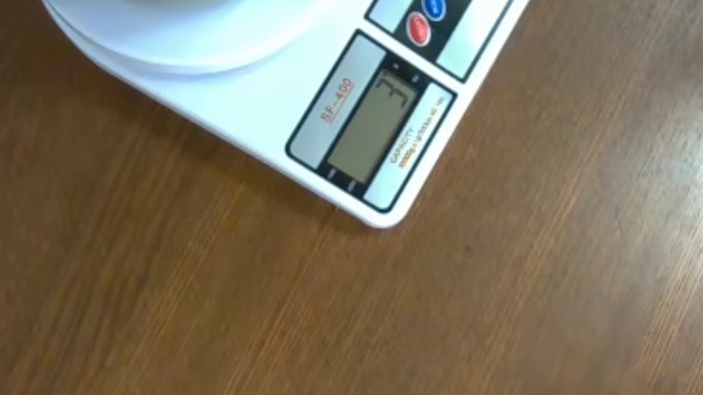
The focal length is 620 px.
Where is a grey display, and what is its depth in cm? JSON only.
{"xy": [387, 102], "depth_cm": 28.7}
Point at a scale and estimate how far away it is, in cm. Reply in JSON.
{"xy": [324, 50], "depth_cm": 28.2}
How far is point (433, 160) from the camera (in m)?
0.291
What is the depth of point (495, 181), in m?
0.308
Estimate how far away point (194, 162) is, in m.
0.296
